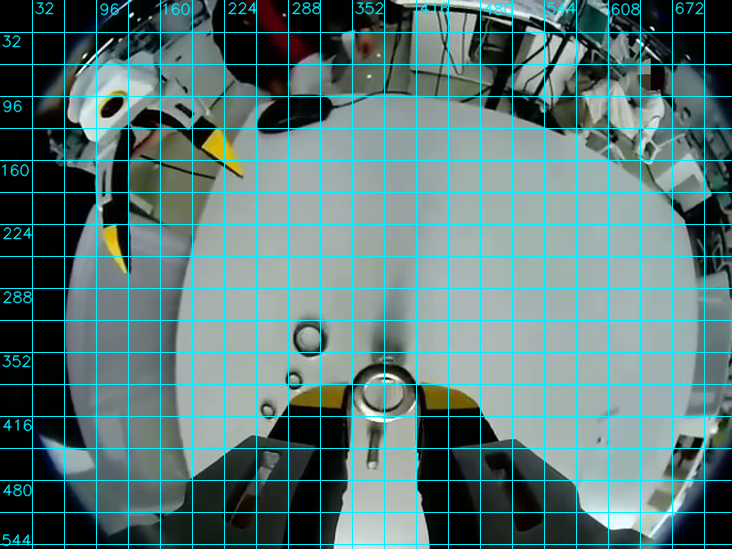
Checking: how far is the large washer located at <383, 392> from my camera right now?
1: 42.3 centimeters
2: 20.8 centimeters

2

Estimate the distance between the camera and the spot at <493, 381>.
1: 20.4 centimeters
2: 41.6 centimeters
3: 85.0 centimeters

1

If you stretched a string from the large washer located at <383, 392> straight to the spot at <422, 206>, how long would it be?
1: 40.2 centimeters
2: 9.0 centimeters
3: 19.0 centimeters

3

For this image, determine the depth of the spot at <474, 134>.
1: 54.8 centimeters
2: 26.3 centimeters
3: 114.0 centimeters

2

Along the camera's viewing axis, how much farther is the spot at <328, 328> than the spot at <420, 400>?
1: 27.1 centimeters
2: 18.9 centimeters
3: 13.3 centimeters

3

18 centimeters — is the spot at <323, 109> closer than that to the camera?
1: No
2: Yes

1

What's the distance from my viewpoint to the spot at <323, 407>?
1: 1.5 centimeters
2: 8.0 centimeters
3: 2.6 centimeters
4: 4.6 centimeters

2

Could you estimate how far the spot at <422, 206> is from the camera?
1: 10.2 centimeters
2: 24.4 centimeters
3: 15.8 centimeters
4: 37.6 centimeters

2

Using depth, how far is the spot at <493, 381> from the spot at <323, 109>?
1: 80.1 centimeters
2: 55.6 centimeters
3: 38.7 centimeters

3

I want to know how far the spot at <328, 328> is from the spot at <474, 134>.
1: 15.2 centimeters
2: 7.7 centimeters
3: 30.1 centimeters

3

